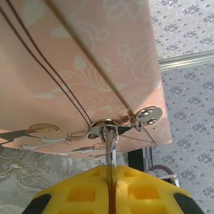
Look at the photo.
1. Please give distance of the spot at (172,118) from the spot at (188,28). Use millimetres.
337
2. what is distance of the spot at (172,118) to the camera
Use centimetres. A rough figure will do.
72
